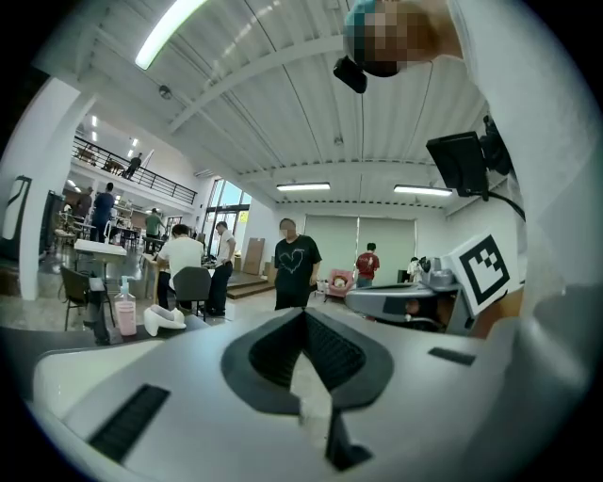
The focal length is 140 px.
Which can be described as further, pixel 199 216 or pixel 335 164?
pixel 199 216

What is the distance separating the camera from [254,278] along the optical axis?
4001mm

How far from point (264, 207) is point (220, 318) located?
3631mm

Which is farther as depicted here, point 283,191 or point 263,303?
point 283,191

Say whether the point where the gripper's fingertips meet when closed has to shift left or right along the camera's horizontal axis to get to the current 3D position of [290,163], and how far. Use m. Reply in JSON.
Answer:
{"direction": "left", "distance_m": 0.213}

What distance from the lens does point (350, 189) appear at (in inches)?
124.20

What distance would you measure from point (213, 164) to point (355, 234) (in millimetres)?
3792

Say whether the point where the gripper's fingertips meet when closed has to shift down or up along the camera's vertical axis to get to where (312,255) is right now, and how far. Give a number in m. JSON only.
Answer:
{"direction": "down", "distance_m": 0.100}

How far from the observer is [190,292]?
124.7cm

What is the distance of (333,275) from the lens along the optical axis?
3632 millimetres

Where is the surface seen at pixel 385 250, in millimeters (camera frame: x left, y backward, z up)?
(-2277, -3519, -286)

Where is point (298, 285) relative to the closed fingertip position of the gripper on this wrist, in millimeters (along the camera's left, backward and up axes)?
(44, -1292, -409)

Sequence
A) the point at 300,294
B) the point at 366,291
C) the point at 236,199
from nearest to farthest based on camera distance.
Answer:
the point at 366,291 → the point at 300,294 → the point at 236,199

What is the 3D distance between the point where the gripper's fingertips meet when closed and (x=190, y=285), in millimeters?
1702

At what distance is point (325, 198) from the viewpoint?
379.5cm

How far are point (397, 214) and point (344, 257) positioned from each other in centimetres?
190.2

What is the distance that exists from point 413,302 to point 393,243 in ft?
13.537

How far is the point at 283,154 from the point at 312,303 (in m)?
3.107

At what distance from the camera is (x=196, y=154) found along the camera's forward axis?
1944 mm

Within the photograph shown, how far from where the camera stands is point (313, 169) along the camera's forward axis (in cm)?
236.6

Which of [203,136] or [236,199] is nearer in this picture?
[203,136]

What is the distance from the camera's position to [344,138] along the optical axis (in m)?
1.684

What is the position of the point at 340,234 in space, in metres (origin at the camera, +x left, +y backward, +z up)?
(-1.097, -3.928, 0.155)

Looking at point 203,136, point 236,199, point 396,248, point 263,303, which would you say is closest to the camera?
point 203,136

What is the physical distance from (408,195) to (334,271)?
2.693 meters

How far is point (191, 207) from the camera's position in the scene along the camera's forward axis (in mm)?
4413

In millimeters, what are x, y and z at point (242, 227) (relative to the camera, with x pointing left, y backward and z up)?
(2006, -4598, 443)
